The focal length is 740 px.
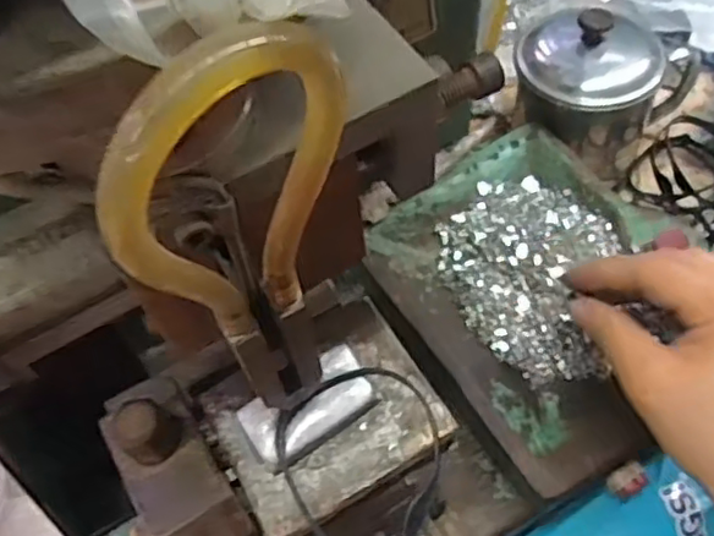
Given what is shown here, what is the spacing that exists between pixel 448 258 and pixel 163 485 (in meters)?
0.24

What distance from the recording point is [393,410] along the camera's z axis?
0.881 feet

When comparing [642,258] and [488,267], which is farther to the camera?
[488,267]

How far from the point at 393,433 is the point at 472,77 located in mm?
128

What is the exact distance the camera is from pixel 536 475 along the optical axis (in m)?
0.37

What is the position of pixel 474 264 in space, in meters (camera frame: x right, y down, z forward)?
(0.071, -0.002, 0.442)

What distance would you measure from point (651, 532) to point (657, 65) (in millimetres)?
300

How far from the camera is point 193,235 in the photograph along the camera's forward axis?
0.17 metres

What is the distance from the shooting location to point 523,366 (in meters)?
0.41

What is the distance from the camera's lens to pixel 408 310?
41.9 centimetres

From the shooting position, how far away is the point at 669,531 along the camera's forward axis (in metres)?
0.42

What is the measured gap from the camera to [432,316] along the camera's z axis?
1.383 ft

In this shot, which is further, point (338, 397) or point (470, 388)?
point (470, 388)

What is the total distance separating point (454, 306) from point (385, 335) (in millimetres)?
154

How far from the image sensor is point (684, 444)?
320 mm

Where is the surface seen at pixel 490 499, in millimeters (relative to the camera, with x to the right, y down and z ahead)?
(71, 123, 392)

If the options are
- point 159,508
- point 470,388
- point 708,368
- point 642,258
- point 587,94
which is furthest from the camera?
point 587,94

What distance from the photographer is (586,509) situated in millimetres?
429

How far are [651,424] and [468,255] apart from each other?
15.4 cm

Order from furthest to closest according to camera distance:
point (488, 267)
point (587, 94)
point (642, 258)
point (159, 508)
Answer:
point (587, 94), point (488, 267), point (642, 258), point (159, 508)

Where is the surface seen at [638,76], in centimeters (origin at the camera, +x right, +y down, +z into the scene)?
(18.9, -12.9, 49.6)

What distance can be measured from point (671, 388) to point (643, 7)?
1.387 ft

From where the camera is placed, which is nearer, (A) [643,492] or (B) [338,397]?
(B) [338,397]
